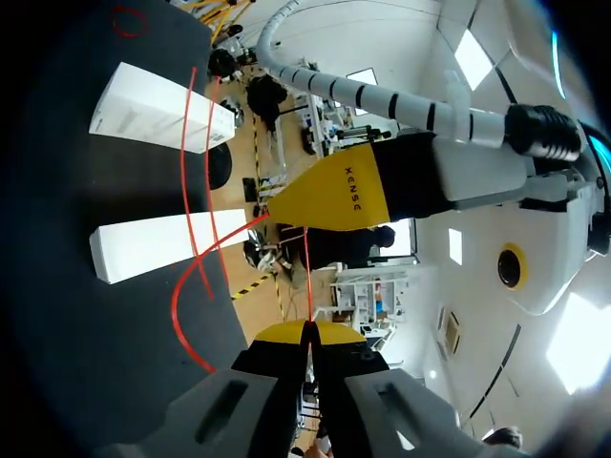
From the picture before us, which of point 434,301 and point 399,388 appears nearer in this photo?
point 399,388

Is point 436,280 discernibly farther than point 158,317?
Yes

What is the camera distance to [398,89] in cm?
309.7

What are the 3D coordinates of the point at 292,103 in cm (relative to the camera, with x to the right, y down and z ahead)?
(-31.0, -224.8, 295.2)

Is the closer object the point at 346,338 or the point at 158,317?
the point at 346,338

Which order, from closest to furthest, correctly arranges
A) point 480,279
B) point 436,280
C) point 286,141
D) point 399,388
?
point 399,388
point 480,279
point 286,141
point 436,280

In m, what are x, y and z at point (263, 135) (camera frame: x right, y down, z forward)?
(-0.555, -1.162, 2.156)

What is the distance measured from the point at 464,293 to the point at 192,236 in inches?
142.68

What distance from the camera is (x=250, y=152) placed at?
1900 mm

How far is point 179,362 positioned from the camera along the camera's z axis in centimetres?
26.6

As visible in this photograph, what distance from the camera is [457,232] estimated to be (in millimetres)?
2780

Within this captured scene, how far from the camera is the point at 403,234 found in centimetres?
194.7

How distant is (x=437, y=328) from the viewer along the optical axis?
3418 mm

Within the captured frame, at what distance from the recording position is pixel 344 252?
1.514 meters

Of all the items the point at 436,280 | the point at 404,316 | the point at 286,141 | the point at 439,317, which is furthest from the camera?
the point at 404,316

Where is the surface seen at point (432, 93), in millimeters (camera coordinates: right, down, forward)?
(2186, -2495, 2444)

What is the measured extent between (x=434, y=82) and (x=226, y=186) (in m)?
3.593

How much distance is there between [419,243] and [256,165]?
4.933 m

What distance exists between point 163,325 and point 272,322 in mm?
1878

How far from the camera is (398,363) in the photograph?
6.977ft

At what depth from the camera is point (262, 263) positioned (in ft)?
5.888

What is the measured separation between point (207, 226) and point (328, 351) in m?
0.275

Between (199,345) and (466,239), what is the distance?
11.232 ft
